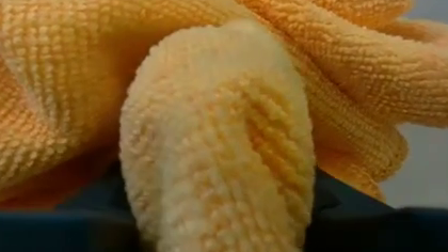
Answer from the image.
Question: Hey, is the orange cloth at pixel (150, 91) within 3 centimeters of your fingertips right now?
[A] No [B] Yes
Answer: [A] No

